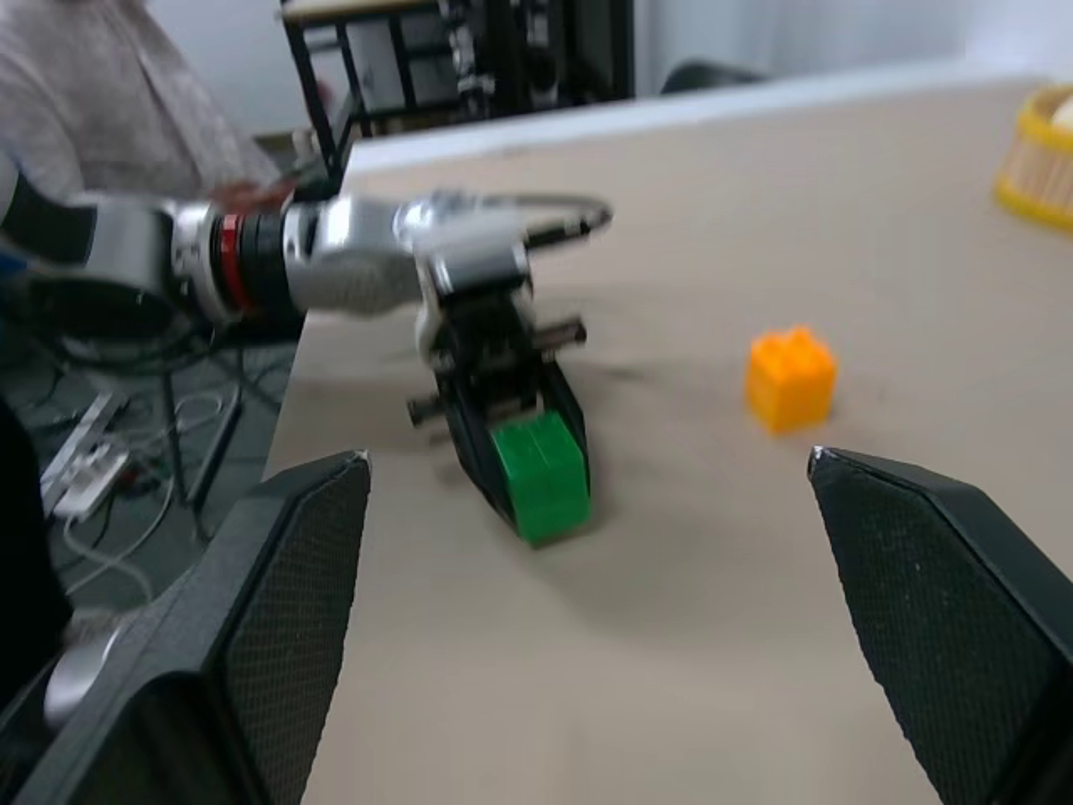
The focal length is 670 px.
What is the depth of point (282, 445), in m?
0.376
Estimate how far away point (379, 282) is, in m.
0.357
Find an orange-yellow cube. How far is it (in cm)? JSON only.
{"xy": [792, 376], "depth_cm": 31.0}
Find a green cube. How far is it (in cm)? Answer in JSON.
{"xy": [542, 457], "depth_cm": 27.2}
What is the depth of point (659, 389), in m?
0.366
